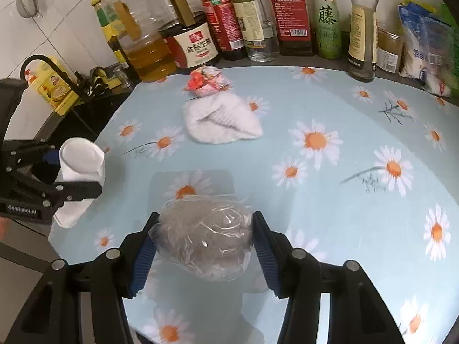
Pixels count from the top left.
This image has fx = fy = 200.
Prompt: Give the depth of the white cloth at x=219, y=118 relative to the camera.
Response: It's roughly 21.9 cm from the lens.

Prompt: Give the depth of the patterned cloth at x=352, y=168 relative to the camera.
Response: It's roughly 16.3 cm from the lens.

Prompt: What's the spatial distance between the white cloth at x=219, y=118 and the patterned cloth at x=352, y=168?
Response: They're about 16.0 cm apart.

Prompt: How much is the width of the white cloth at x=219, y=118?
Response: Something like 8.1 cm.

